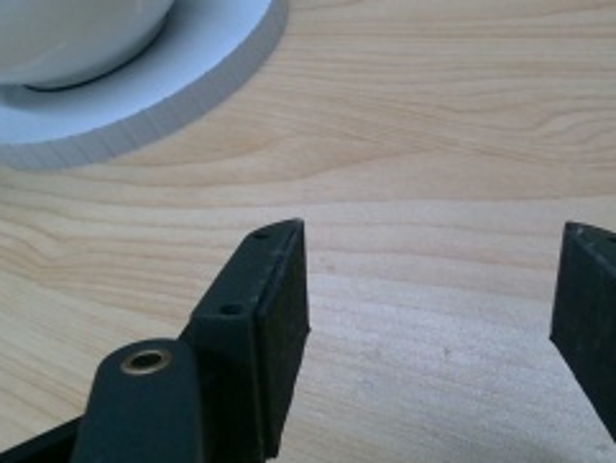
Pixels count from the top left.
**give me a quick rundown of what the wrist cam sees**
A light wood-grain surface fills most of the view, with the gripper's two jaws open at the bottom and right. At the top left, a smooth rounded white item sits on a pale round base with a ridged edge. There's nothing between the jaws.

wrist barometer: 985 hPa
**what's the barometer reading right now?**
The barometer reads 985 hPa.

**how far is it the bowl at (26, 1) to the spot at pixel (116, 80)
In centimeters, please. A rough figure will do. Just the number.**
5

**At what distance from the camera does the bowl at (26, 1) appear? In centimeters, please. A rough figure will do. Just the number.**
21

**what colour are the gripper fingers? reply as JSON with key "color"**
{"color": "black"}

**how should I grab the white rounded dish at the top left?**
Gently, by its rim.

